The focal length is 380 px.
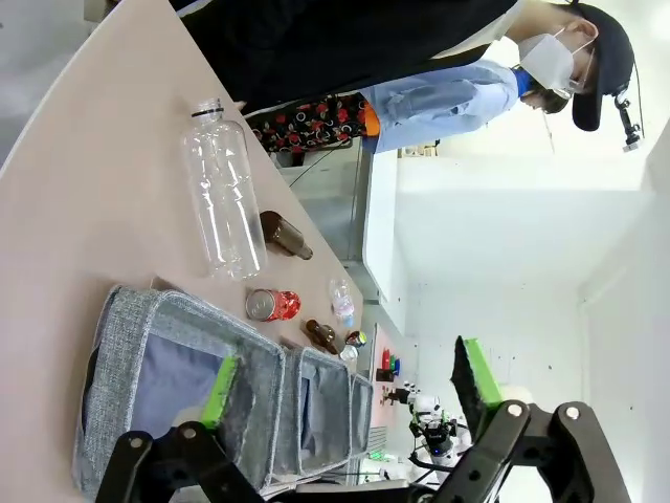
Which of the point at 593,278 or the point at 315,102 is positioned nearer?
the point at 315,102

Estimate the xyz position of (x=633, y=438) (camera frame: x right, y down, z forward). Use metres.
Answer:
(2.277, 1.380, 1.996)

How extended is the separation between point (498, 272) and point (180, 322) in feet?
11.178

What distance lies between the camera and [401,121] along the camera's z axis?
4.063 ft

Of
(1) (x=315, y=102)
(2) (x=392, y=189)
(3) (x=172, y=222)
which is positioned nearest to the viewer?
(3) (x=172, y=222)

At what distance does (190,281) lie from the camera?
0.465m

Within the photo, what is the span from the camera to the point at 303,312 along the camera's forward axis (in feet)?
2.675

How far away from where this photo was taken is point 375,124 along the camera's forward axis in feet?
4.356

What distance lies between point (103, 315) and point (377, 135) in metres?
1.230

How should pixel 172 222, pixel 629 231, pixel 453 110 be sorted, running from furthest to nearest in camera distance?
pixel 629 231, pixel 453 110, pixel 172 222

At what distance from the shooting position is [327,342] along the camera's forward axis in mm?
885

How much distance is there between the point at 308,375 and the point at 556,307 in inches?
139.79

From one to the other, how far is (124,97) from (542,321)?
3.982m

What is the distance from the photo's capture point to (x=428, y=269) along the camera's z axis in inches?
135.83

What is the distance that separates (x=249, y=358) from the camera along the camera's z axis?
0.545 meters

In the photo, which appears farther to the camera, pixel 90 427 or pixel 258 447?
pixel 258 447

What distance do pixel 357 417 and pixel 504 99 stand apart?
112.3 centimetres

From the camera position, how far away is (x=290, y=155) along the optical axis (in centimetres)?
255.3

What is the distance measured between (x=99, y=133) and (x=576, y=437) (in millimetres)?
419

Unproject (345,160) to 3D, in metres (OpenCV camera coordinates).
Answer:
(0.068, -0.604, 2.329)

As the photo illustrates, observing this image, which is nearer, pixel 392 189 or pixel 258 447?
pixel 258 447

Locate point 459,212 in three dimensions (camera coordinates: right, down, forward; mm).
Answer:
(848, -308, 2497)

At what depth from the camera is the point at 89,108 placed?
299 mm
